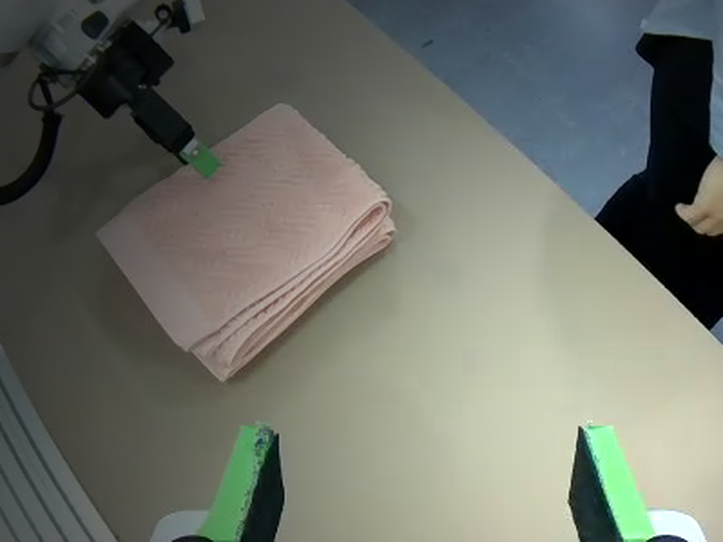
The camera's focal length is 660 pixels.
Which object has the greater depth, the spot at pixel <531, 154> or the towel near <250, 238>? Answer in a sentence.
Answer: Checking the spot at pixel <531, 154> against the towel near <250, 238>, the farther from the camera turns out to be the spot at pixel <531, 154>.
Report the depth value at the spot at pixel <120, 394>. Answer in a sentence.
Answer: The spot at pixel <120, 394> is at a depth of 61.9 cm.
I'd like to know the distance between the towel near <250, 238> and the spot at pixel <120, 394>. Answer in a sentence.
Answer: From the towel near <250, 238> to the spot at pixel <120, 394> it is 20.4 cm.
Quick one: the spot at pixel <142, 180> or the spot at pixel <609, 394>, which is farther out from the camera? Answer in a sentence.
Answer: Between the spot at pixel <609, 394> and the spot at pixel <142, 180>, the one lying at greater depth is the spot at pixel <142, 180>.
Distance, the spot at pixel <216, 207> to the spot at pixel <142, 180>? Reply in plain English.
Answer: Straight-line distance, the spot at pixel <216, 207> to the spot at pixel <142, 180>: 13.6 cm.
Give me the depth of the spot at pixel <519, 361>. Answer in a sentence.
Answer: The range from the camera to the spot at pixel <519, 361> is 63.0 cm.
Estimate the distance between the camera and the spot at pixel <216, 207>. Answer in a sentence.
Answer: The photo places the spot at pixel <216, 207> at a depth of 64.8 cm.
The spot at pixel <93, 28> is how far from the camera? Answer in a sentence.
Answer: The camera sees the spot at pixel <93, 28> at a depth of 54.5 cm.
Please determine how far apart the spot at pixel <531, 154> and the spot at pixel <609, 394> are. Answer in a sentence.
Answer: The spot at pixel <531, 154> and the spot at pixel <609, 394> sit about 128.3 cm from each other.
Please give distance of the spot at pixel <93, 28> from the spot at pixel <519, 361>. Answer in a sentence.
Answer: The distance of the spot at pixel <93, 28> from the spot at pixel <519, 361> is about 51.8 cm.
